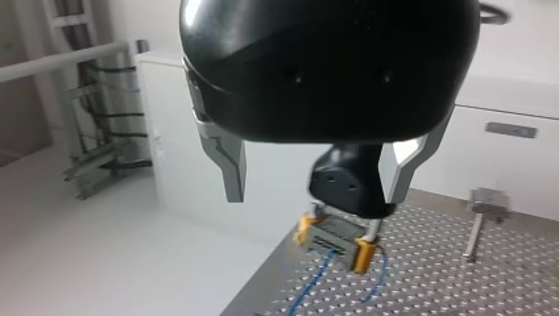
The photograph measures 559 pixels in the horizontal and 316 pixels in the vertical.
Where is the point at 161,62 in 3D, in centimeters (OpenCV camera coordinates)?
(-46.4, -40.0, 153.6)

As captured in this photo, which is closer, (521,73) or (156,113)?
(521,73)

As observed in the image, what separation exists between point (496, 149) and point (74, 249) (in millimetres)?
1603

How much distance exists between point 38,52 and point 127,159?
2.273ft

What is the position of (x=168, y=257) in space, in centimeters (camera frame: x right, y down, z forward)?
(-46.4, 36.6, 162.3)

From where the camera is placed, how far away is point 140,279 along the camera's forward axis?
1.514 m

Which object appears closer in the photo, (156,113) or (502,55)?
(502,55)

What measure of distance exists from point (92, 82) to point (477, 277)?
189.0 centimetres

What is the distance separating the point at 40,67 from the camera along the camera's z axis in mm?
1533

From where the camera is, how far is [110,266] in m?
1.579

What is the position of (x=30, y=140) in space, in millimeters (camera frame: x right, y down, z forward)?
(-1522, -162, 2432)

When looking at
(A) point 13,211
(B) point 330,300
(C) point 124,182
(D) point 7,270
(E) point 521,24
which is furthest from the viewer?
(C) point 124,182

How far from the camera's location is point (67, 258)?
1622 millimetres

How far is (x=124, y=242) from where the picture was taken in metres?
1.704

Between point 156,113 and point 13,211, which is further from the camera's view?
point 13,211

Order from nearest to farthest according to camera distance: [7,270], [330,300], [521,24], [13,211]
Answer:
[330,300], [521,24], [7,270], [13,211]

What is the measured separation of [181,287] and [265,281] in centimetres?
105.0

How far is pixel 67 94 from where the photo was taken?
1.816 m

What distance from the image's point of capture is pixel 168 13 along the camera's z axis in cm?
175.5

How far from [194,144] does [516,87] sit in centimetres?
115.5

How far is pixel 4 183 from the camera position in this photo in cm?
214.9

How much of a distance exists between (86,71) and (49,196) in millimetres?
671

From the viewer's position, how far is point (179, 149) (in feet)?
5.537
